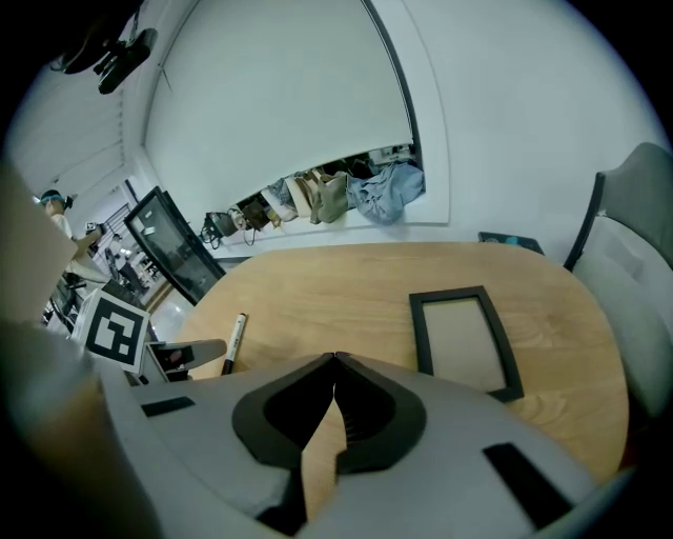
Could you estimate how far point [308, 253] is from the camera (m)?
0.433
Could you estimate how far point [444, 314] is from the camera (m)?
0.188
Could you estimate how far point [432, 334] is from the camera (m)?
0.176
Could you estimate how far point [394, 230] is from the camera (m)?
0.751
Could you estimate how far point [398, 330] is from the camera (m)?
0.201
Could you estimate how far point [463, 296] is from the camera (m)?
0.190
